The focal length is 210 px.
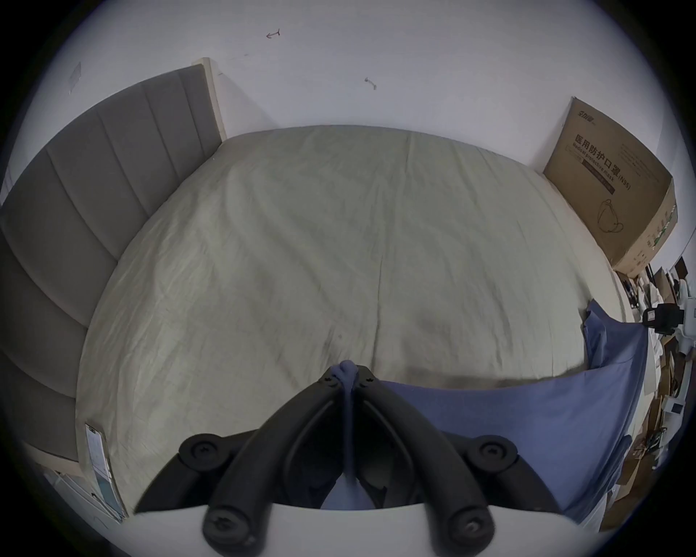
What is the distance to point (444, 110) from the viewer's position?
0.54 m

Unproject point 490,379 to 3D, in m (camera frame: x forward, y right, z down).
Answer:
(0.177, 0.158, 0.111)

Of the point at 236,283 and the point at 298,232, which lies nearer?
the point at 236,283

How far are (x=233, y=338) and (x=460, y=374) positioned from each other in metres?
0.25

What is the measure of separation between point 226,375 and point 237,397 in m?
0.03

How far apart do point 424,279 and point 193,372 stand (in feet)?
0.97

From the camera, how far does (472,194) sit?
1.218 ft

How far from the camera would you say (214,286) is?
23.2 centimetres

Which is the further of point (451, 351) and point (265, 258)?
point (265, 258)

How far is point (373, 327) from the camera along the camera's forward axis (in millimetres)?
211

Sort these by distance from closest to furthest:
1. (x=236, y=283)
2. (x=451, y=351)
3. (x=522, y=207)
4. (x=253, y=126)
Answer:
(x=451, y=351)
(x=236, y=283)
(x=522, y=207)
(x=253, y=126)

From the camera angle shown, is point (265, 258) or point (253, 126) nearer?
point (265, 258)

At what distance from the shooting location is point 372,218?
0.999 feet

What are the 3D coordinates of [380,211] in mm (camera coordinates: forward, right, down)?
(316, 51, -109)

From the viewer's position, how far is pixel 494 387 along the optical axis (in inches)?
6.72

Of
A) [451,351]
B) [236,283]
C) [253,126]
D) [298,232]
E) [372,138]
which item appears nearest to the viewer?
[451,351]

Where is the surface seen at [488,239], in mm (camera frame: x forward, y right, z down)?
(295, 238, -69)

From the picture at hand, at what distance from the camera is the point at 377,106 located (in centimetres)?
56.2

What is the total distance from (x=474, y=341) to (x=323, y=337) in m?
0.17

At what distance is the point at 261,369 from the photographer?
0.600ft

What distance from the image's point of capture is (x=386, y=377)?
0.18 meters

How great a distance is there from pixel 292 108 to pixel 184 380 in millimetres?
843

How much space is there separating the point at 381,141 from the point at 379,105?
23.1 cm
